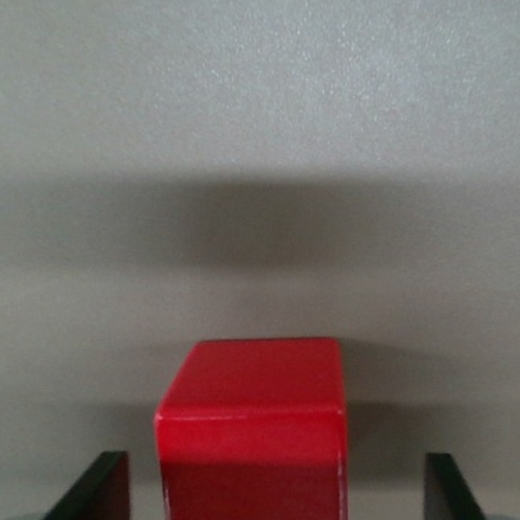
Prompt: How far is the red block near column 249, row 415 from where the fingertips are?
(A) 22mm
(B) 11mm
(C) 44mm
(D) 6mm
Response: C

